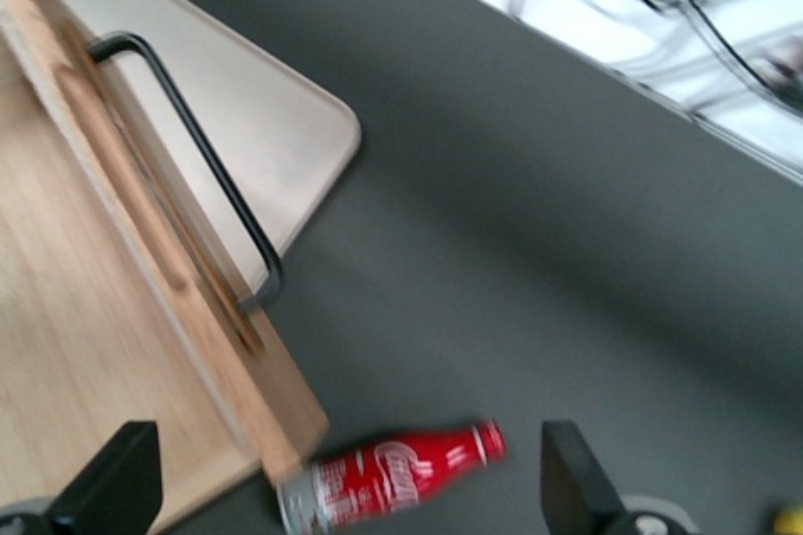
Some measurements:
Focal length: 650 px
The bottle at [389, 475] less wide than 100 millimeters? Yes.
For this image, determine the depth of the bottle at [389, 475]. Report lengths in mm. 527 millimeters.
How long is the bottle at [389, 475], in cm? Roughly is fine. 19 centimeters.
